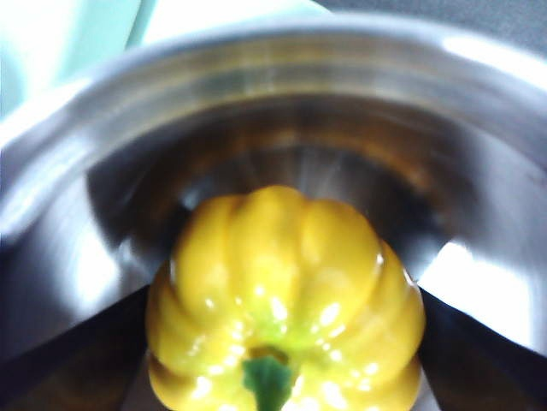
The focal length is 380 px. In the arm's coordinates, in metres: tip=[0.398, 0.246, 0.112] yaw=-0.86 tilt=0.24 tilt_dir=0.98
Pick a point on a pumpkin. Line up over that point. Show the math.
Pumpkin: pixel (285, 299)
Where the gripper would land: (283, 297)
Gap right in the image: about 0.002 m
Gap up in the image: about 0.016 m
Image right, in the arm's axes = (cos(yaw), sin(yaw)) = (cos(-0.86), sin(-0.86)) = (0.652, -0.758)
Image up, in the arm's axes = (-sin(yaw), cos(yaw)) = (0.758, 0.652)
Move = gap right * image right + gap up * image up = 0.002 * (0.652, -0.758) + 0.016 * (0.758, 0.652) = (0.013, 0.009) m
Target = tip + move = (0.398, 0.246) + (0.013, 0.009) = (0.411, 0.255) m
Distance to move = sqrt(0.013^2 + 0.009^2) = 0.016 m
Lined up before moving (within 0.02 m)? 0.016 < 0.02, so yes
